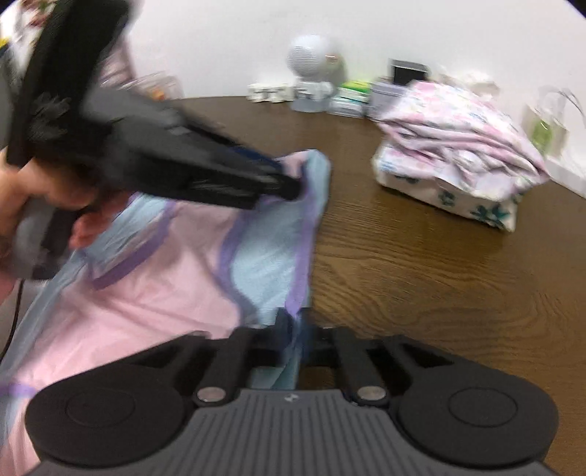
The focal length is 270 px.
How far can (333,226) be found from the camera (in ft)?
0.754

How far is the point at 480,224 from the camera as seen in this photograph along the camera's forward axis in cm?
21.5

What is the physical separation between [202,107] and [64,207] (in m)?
0.495

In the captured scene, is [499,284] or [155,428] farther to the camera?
[499,284]

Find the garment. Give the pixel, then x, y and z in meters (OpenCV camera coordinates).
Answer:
(154, 289), at (-0.116, 0.033, 0.203)

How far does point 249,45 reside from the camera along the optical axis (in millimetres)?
433

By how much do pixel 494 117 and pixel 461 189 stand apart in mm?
95

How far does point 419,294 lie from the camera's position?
17.8 centimetres

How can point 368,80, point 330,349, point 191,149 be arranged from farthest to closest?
1. point 368,80
2. point 191,149
3. point 330,349

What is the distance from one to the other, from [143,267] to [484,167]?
293 mm

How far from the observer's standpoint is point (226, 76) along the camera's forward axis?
1.683 ft

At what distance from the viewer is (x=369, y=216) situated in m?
0.234

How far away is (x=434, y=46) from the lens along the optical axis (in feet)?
0.944

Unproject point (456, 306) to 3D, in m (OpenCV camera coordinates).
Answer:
(0.116, 0.040, 0.167)

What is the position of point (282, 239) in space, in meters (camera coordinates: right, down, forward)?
(-0.010, -0.009, 0.222)

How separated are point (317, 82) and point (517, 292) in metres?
0.411

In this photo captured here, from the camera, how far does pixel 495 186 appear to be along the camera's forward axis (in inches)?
6.16

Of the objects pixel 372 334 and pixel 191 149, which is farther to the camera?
pixel 372 334
